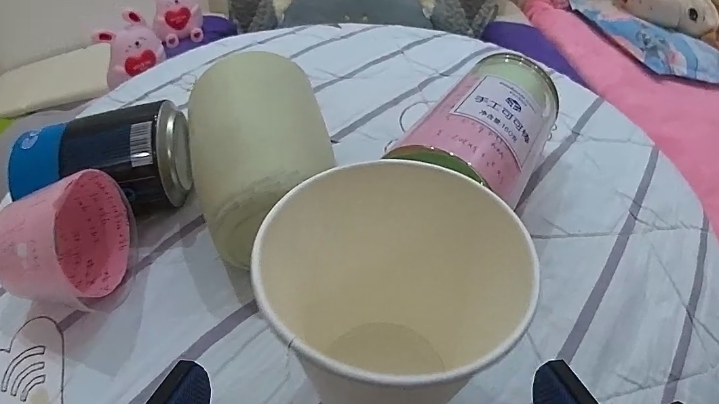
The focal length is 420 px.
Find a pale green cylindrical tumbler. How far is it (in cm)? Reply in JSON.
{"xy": [256, 154], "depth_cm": 17.1}
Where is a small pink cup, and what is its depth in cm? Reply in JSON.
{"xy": [63, 239], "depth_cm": 15.6}
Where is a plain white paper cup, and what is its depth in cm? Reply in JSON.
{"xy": [395, 297], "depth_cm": 16.1}
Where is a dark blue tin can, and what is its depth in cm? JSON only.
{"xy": [107, 154], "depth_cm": 18.6}
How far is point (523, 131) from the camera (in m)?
0.194
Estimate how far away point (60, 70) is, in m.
0.988
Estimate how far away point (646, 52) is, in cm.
73.3
